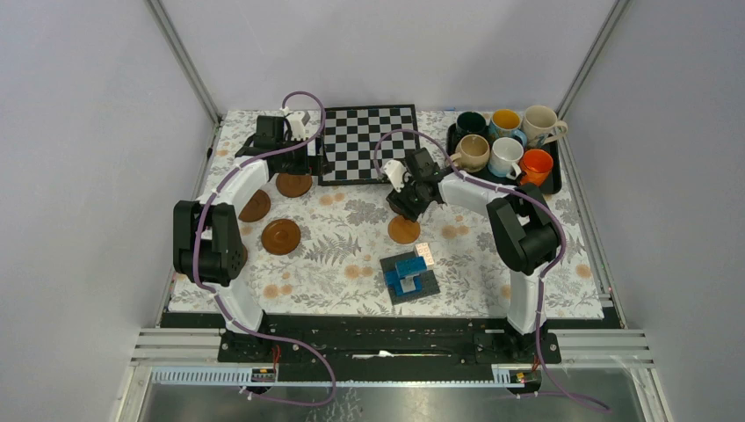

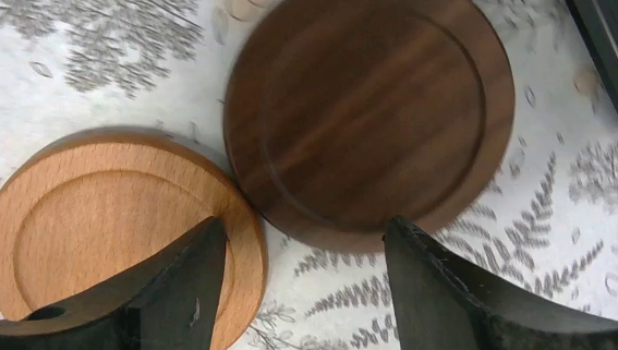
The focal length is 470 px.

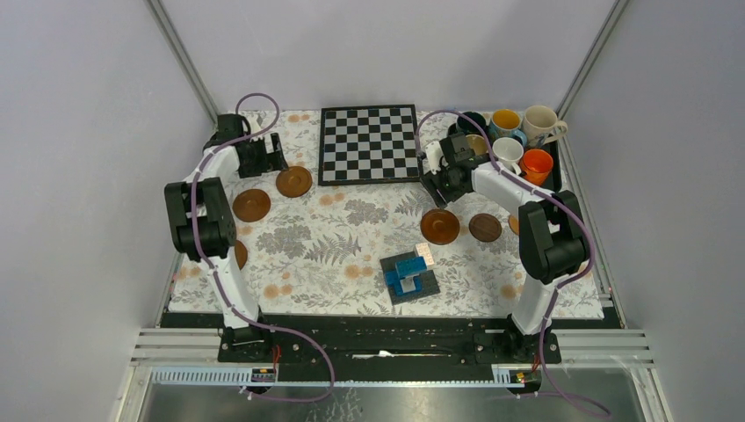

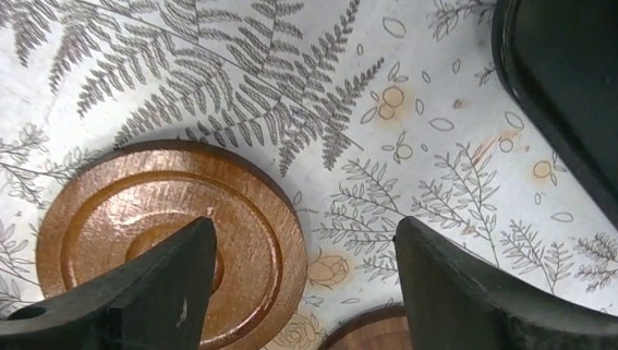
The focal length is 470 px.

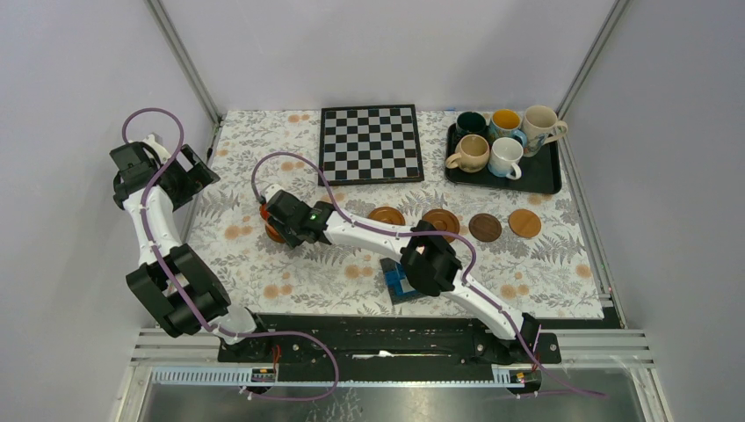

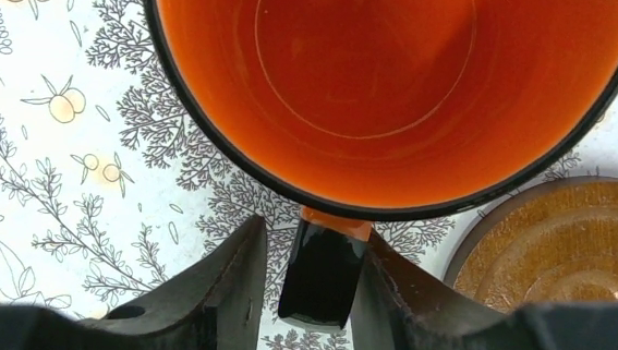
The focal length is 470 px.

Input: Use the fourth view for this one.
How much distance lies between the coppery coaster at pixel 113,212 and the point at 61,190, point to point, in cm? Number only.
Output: 2.4
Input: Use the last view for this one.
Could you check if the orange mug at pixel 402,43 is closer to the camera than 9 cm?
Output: Nope.
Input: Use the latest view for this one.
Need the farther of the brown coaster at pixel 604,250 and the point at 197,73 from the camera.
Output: brown coaster at pixel 604,250
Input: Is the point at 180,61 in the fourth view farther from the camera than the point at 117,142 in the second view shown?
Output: Yep.
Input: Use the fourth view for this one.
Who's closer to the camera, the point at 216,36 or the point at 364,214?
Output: point at 216,36
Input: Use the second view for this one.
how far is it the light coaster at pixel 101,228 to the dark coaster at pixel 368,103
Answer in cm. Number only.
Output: 9.1
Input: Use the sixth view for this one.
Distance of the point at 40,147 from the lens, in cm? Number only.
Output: 18.0
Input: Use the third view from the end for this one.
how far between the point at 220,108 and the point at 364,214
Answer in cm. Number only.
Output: 7.7
